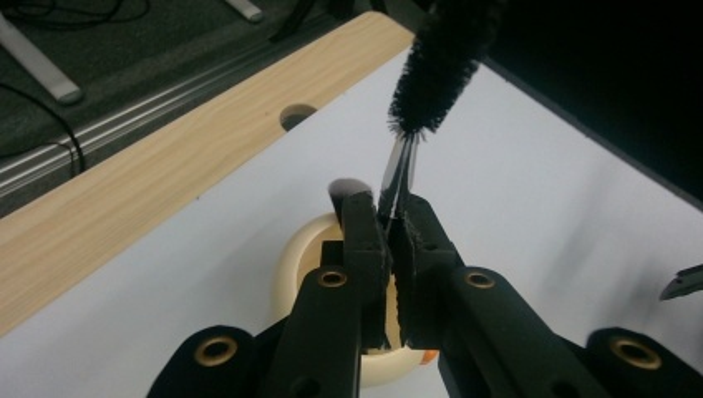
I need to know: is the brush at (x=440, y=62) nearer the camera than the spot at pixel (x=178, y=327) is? Yes.
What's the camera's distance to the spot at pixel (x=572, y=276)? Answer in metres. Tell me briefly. It's roughly 0.348 meters from the lens.
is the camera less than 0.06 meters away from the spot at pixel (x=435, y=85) No.
